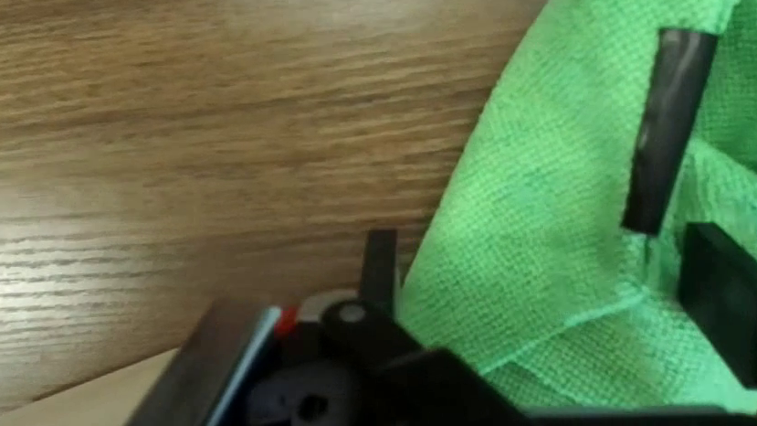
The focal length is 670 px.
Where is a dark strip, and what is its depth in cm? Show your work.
Position in the image: (670, 132)
Edge pixels: (640, 126), (690, 137)
Apparent size = √((690 − 640)² + (137 − 126)²) = 51 px
Real size ≈ 1.3 cm
Distance from the camera = focal length × real size / apparent size = 670 × 1.3 / 51 = 17.1 cm
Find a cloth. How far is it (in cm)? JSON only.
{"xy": [571, 96], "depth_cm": 18.1}
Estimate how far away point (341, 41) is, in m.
0.22
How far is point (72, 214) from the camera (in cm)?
24.6
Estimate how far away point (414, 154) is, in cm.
22.2
